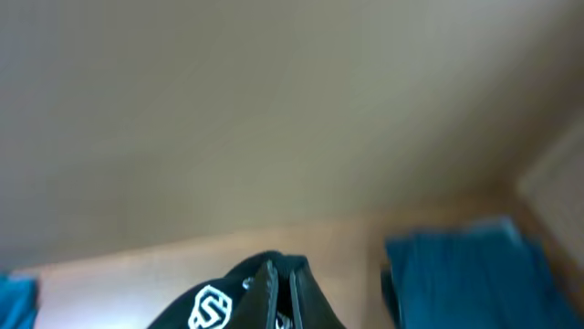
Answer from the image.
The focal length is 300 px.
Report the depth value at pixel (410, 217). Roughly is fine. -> approximately 27 in
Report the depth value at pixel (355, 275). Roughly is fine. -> approximately 24 in
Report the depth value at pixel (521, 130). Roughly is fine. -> approximately 21 in
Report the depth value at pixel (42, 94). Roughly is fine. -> approximately 15 in
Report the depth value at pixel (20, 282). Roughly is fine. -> approximately 27 in
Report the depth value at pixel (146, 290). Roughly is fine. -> approximately 25 in
